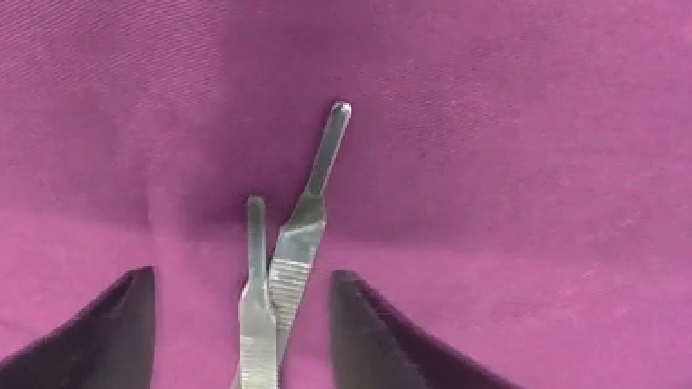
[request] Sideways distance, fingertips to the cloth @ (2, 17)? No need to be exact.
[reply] left by 5 centimetres
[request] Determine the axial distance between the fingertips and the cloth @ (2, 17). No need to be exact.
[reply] approximately 3 centimetres
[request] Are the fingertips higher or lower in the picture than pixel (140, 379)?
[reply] higher
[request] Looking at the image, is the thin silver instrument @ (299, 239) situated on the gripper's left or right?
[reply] right
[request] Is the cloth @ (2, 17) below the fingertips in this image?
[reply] no
